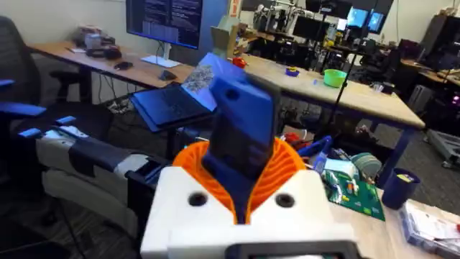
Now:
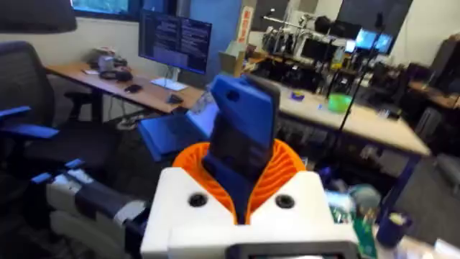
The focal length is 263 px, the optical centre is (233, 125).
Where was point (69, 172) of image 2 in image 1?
[61, 127]
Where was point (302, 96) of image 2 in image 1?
[297, 71]
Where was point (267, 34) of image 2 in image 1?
[257, 12]
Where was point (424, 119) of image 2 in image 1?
[415, 94]
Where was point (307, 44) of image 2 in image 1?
[299, 22]
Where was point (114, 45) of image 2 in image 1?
[100, 24]
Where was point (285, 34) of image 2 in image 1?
[277, 12]
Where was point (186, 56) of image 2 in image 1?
[177, 30]
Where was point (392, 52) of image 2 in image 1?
[383, 30]
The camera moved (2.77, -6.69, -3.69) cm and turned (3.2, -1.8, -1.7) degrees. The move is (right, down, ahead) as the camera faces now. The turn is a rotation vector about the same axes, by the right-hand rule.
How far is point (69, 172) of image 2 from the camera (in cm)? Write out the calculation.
Same point in image 1: (61, 127)
Lens distortion: small
Corrected for the turn = (61, 127) rotated by (-3.2, 1.8, 1.7) degrees = (72, 137)
Shift in y = 137 − 172 = -35 px
Pixels from centre = 137 − 125 = 12 px
Depth = (focal length × move down − pixels from centre × move ahead) / shift = (263 × (-6.69) − 12 × (-3.69)) / (-35) = (-1759.47 − (-44.28)) / (-35) = -1715.19 / (-35) = 49.0 cm
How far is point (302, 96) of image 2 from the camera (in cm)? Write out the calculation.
Same point in image 1: (297, 71)
Lens distortion: small
Corrected for the turn = (297, 71) rotated by (-3.2, 1.8, 1.7) degrees = (307, 88)
Shift in y = 88 − 96 = -8 px, too small to triangulate
Depth ≈ 248.5 cm
